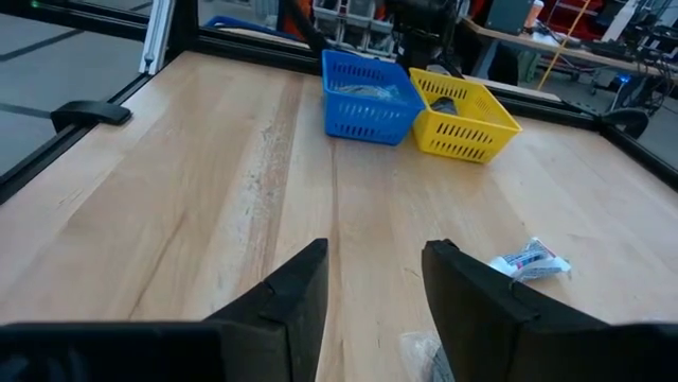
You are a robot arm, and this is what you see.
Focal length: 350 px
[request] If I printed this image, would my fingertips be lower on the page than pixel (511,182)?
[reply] Yes.
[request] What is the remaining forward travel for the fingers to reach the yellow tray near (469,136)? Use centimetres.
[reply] Approx. 29.0 centimetres.
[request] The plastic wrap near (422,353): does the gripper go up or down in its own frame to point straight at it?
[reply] Shift down.
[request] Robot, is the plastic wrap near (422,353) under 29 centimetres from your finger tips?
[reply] yes
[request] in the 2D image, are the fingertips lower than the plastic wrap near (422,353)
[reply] No.
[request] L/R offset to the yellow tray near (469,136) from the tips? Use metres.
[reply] 0.132 metres right, more or less.
